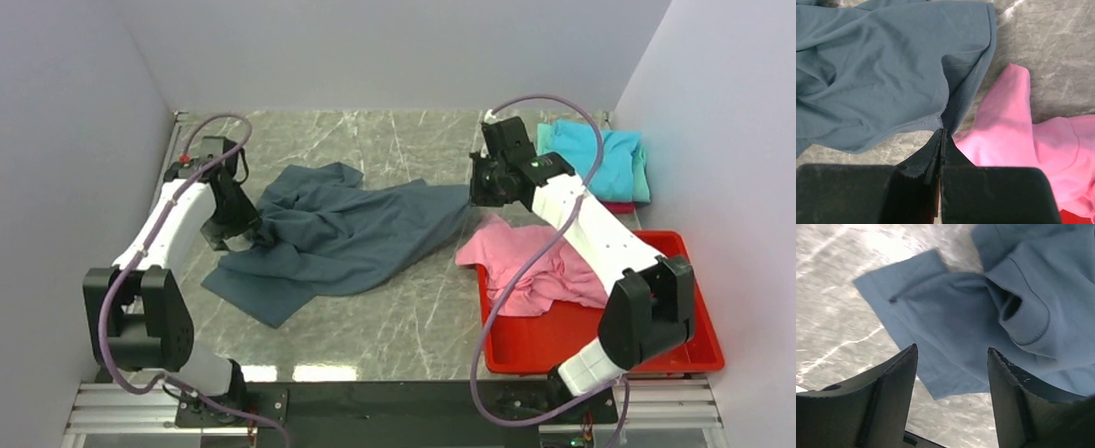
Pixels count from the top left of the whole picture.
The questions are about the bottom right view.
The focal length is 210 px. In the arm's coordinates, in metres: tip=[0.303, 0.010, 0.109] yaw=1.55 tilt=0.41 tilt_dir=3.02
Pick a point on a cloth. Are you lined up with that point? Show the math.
Cloth: at (1067, 304)
Spot straight below the gripper: (952, 304)
Error right in the image ≈ 0.094 m
Error up in the image ≈ 0.024 m
Image right, in the arm's axes = (cos(yaw), sin(yaw)) = (cos(1.55), sin(1.55)) = (0.021, 1.000)
Image up, in the arm's axes = (-sin(yaw), cos(yaw)) = (-1.000, 0.021)
Move = error right * image right + error up * image up = 0.094 * (0.021, 1.000) + 0.024 * (-1.000, 0.021) = (-0.022, 0.095) m
New position = tip + move = (0.303, 0.010) + (-0.022, 0.095) = (0.281, 0.105) m
Length of the move = sqrt((-0.022)^2 + 0.095^2) = 0.098 m
Lined up (within 0.02 m)? 0.098 >= 0.02, so no
